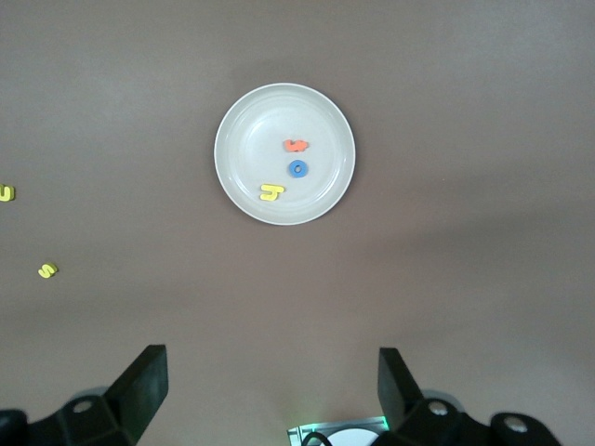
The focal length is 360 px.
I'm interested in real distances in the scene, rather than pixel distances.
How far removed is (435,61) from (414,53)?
0.032 meters

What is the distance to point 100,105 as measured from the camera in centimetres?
51.3

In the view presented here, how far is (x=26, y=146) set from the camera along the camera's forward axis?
530 mm

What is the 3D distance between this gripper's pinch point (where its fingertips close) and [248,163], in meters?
0.398

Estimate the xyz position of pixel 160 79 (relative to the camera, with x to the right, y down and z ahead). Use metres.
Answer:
(-0.196, -0.204, 0.502)

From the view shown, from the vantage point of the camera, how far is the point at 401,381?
119 millimetres

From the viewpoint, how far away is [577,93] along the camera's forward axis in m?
0.500

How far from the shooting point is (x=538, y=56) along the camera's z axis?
19.19 inches

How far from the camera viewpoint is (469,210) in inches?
21.55

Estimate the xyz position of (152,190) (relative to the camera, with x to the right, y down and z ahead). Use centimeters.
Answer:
(-22.5, -5.1, 54.6)

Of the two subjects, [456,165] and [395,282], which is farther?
[395,282]

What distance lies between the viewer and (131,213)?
1.826 feet

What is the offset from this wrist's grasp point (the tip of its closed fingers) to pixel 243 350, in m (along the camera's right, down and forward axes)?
(-0.088, 0.160, 0.459)

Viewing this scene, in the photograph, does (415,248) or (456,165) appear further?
(415,248)

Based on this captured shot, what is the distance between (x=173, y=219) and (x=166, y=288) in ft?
0.393

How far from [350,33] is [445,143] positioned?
20.4cm

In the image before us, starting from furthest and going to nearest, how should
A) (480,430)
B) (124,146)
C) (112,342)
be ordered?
(112,342) → (124,146) → (480,430)

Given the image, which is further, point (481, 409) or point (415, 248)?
point (481, 409)

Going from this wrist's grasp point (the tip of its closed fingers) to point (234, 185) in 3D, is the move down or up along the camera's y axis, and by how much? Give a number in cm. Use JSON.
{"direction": "up", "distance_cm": 11.7}

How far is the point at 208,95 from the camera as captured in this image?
0.507 m

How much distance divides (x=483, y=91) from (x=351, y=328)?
0.414 m

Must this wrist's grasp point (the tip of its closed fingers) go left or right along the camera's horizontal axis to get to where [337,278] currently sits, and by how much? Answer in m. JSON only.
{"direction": "right", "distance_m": 0.072}

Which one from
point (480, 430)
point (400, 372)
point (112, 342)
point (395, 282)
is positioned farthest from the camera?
point (112, 342)

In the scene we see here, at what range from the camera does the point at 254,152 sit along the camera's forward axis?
1.716 ft

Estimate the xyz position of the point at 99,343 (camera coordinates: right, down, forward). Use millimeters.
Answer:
(-351, 208, 623)

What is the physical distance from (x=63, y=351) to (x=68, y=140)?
1.215ft

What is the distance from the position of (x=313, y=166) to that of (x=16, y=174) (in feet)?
1.482
